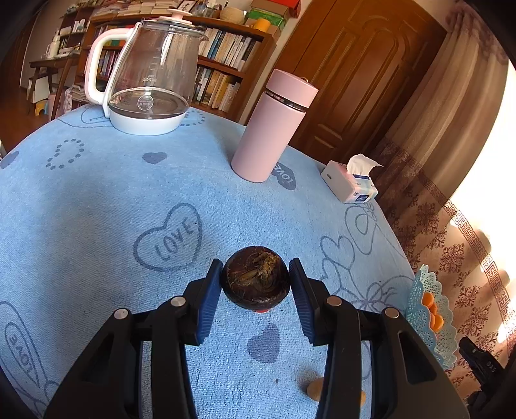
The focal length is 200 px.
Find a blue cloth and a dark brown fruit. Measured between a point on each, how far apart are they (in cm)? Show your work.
Blue cloth: pixel (96, 199), depth: about 14.8 cm
Dark brown fruit: pixel (256, 279), depth: about 10.7 cm
Difference across the image: about 16.4 cm
Depth difference = 14.8 - 10.7 = 4.1 cm
Straight-line distance = sqrt(difference across the image^2 + depth difference^2) = sqrt(16.4^2 + 4.1^2) = 16.9 cm
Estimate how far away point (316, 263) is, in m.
0.228
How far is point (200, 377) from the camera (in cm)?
9.8
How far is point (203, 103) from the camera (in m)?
1.003
